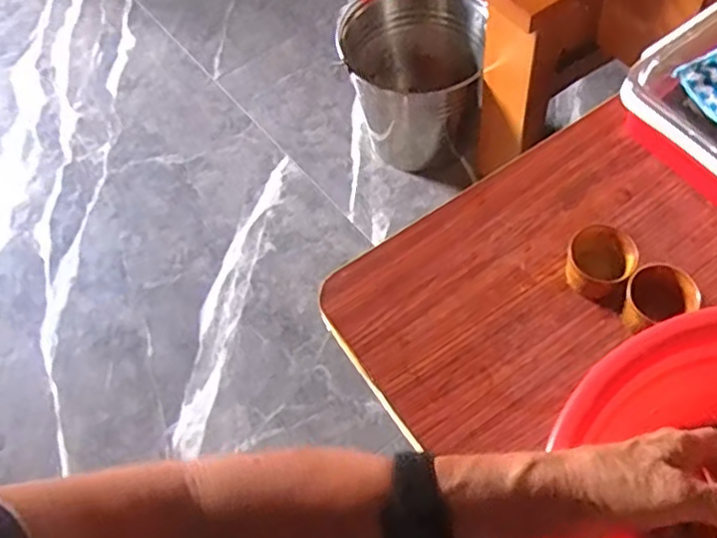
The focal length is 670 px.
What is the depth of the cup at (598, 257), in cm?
54.4
